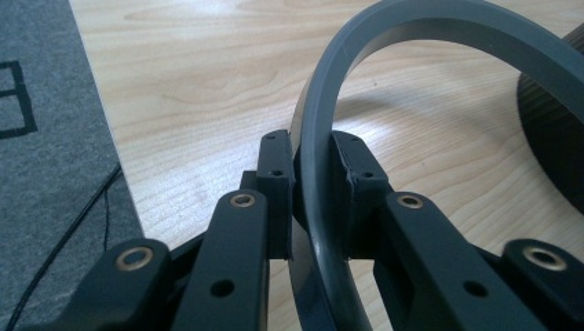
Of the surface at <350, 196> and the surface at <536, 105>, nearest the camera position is the surface at <350, 196>.
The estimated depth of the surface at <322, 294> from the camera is 0.079m.
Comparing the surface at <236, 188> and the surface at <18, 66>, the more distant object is the surface at <18, 66>.
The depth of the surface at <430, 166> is 0.217m.
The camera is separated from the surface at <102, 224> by 0.696m.
